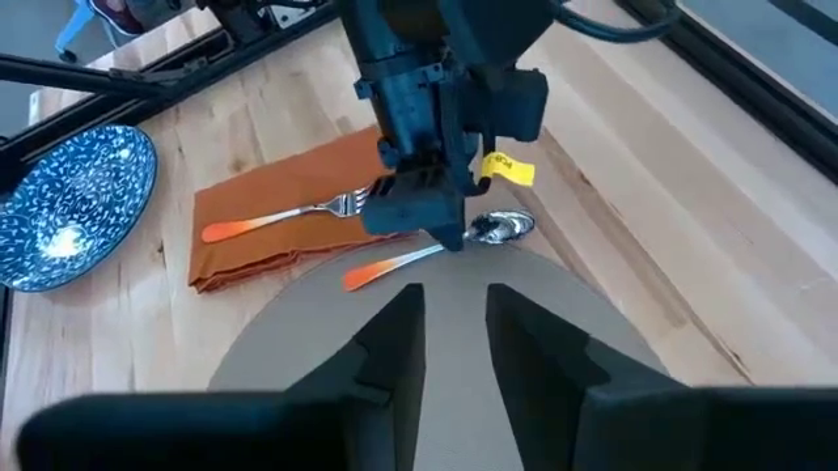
Prompt: Forward gap along the tool axis between gripper tips and the spoon at (504, 225)? No need to be exact.
Response: 241 millimetres

Prompt: Horizontal alignment with the spoon at (504, 225) requires moving which way, left or right?
Response: right

